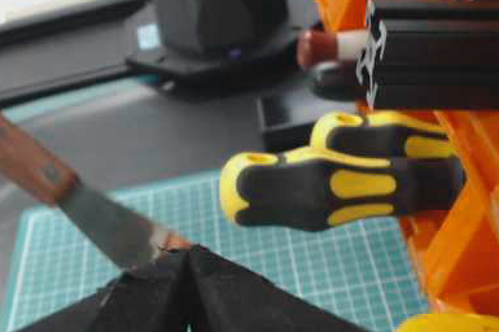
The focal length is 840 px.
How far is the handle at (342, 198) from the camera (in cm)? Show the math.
Actual span ≈ 2.5 cm
Edges: (342, 154), (342, 223)
Span in pixels = 223 - 154 = 69 px
Depth = focal length * actual span / span in pixels = 840 * 2.5 / 69 = 30.4 cm
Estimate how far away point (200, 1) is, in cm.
68.8
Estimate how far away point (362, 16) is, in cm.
42.6
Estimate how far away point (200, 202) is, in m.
0.61
